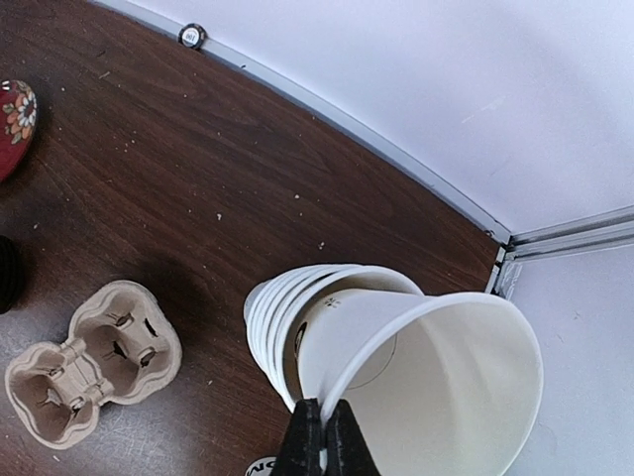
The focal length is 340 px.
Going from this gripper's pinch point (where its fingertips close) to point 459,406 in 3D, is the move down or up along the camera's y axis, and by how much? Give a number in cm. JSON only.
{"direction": "down", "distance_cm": 2.2}

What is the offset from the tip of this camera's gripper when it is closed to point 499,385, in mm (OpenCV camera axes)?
(70, 5, 21)

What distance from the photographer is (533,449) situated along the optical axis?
0.256m

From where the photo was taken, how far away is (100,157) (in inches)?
12.47

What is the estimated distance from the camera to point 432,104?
32.2 cm

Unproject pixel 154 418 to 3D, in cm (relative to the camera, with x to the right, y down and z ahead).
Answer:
(-17.7, 19.3, 28.9)

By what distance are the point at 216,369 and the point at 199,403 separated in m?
0.043

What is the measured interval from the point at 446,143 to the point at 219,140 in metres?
0.259

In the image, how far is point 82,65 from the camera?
1.060 feet

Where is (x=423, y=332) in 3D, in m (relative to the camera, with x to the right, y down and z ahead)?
(0.051, 0.048, 0.158)

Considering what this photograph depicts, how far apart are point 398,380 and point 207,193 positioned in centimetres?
26.8

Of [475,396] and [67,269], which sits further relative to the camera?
[67,269]

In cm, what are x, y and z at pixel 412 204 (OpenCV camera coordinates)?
(11.0, -3.7, 39.6)

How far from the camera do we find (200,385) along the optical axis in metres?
0.308

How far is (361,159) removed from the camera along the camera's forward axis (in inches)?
15.32

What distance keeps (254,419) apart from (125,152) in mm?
324

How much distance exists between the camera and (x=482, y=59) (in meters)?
0.240

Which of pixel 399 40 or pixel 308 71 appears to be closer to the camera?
pixel 399 40

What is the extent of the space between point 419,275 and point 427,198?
9.5 cm

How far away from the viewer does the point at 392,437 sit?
13.8cm

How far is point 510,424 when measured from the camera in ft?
0.335

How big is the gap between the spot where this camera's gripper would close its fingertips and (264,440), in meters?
0.283

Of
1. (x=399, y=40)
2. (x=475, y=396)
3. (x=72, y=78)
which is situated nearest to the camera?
(x=475, y=396)

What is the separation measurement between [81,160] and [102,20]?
22.3 cm

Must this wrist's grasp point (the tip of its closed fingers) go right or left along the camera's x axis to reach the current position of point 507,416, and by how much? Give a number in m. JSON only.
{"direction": "right", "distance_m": 0.071}

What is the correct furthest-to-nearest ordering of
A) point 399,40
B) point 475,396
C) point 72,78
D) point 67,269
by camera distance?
point 72,78 > point 67,269 > point 399,40 > point 475,396

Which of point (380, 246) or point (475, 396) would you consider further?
point (380, 246)
